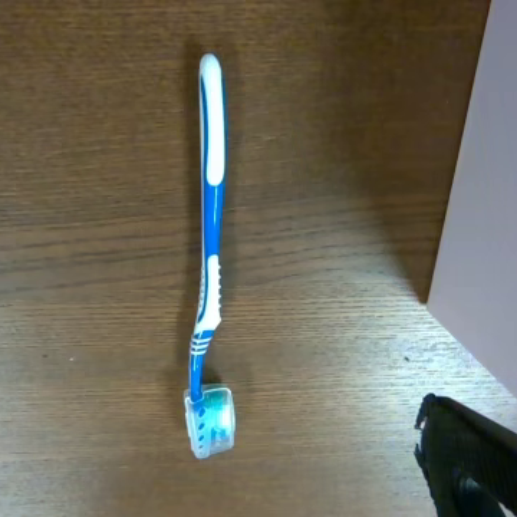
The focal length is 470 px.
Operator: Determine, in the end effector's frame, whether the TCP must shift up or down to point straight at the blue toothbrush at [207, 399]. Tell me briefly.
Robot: Move down.
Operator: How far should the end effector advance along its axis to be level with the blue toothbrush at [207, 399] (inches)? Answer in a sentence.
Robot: Counting only the direction the gripper points, the blue toothbrush at [207, 399] is ahead of the jaw tips by 4.2 inches.
